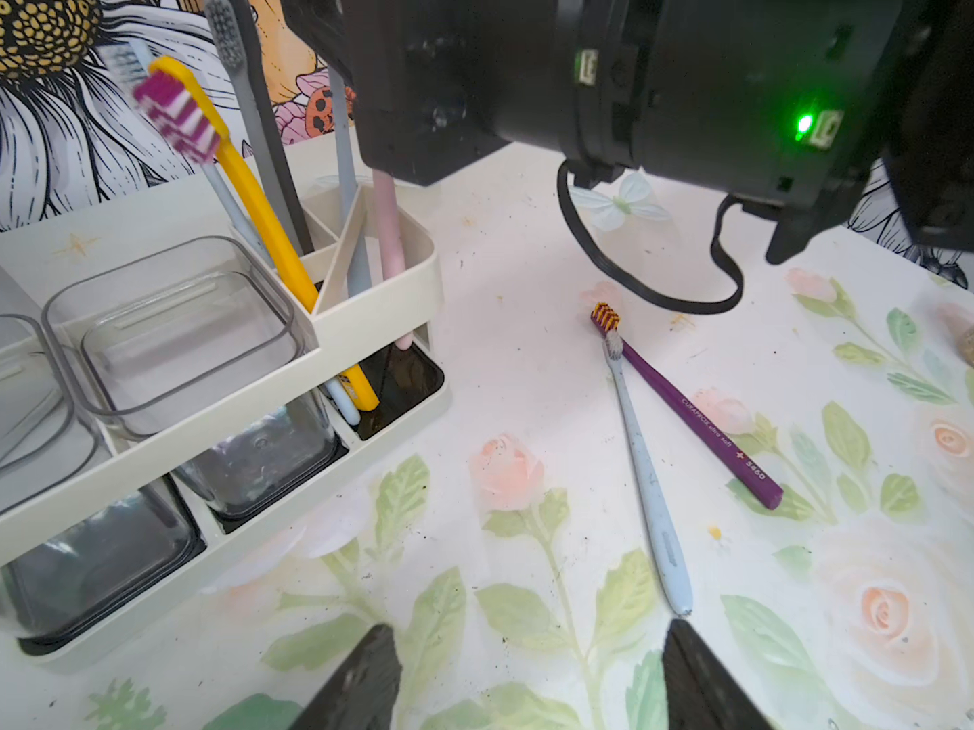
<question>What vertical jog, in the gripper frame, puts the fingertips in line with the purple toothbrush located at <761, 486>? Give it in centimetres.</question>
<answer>8.8 centimetres down</answer>
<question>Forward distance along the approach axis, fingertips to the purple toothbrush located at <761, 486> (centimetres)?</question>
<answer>16.6 centimetres</answer>
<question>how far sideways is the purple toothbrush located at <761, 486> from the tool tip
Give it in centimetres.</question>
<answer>14.2 centimetres to the right</answer>
